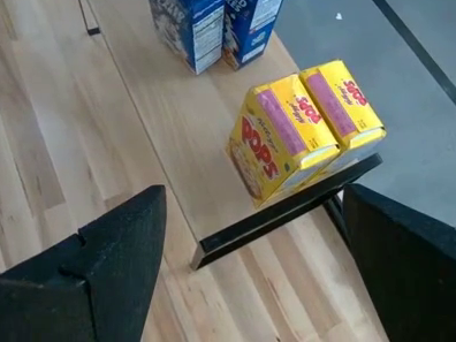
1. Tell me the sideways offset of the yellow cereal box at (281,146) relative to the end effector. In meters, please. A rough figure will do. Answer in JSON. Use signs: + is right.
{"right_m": 0.03}
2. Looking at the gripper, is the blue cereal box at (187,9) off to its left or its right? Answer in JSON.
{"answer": "left"}
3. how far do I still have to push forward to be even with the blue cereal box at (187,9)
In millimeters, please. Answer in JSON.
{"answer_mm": 243}
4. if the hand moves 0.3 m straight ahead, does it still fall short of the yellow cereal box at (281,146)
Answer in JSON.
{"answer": false}
